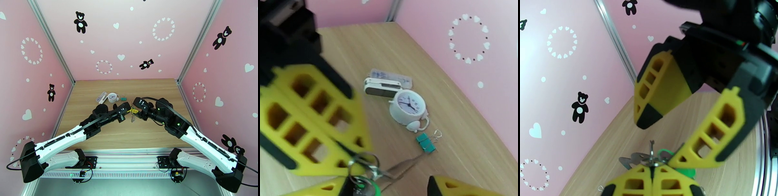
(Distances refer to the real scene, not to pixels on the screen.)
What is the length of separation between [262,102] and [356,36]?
2.173ft

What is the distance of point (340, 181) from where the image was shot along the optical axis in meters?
0.084

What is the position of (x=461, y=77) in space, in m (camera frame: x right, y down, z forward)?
(0.260, -0.070, 0.683)

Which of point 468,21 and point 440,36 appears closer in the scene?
point 468,21

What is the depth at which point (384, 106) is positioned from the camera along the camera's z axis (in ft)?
1.735

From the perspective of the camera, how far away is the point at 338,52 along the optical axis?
608 millimetres

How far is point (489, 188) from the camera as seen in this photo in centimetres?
44.9

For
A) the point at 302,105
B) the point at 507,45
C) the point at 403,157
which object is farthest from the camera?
the point at 507,45

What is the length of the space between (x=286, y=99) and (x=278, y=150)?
23mm

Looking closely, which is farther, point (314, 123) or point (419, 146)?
point (419, 146)

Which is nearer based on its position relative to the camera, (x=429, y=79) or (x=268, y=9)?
(x=268, y=9)

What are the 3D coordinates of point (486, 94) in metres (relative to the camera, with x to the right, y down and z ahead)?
(0.327, -0.008, 0.614)

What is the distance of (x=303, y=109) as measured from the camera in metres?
0.082

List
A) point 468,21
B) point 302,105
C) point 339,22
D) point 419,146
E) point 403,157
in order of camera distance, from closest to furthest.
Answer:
1. point 302,105
2. point 403,157
3. point 419,146
4. point 468,21
5. point 339,22

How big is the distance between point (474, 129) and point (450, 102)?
0.380 feet

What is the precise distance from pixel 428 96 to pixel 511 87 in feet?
0.890

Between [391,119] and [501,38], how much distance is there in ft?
1.354

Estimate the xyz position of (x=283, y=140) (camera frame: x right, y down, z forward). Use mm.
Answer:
(-45, 19, 77)

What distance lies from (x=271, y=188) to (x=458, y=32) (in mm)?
710

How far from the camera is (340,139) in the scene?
8.9cm

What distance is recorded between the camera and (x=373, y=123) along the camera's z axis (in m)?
0.483

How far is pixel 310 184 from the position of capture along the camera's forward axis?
1.117ft

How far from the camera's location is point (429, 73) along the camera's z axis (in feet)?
2.258
